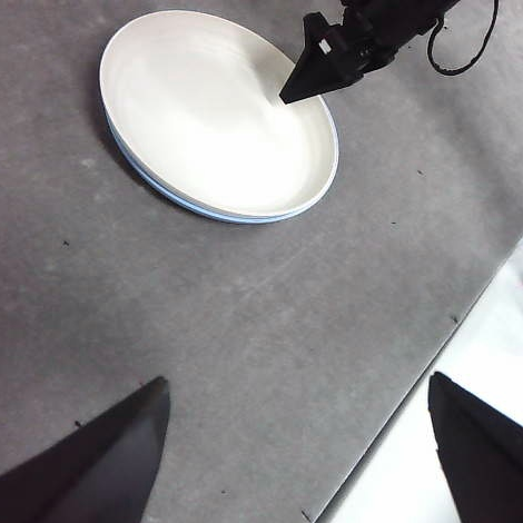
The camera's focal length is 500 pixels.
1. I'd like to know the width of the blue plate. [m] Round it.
0.21 metres.
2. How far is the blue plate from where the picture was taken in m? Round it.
0.38 metres.
